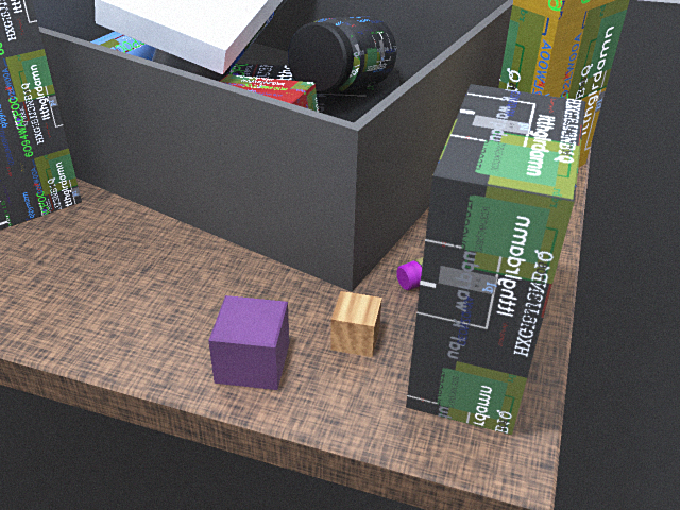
| distance camera to the cube @ x=250, y=342 | 39 cm |
| distance camera to the jar @ x=342, y=53 | 56 cm |
| distance camera to the block @ x=355, y=323 | 42 cm |
| distance camera to the box @ x=492, y=252 | 32 cm |
| distance camera to the point at x=65, y=311 | 46 cm |
| distance camera to the point at x=656, y=159 | 180 cm |
| est. distance the box @ x=492, y=252 to the point at x=65, y=311 | 28 cm |
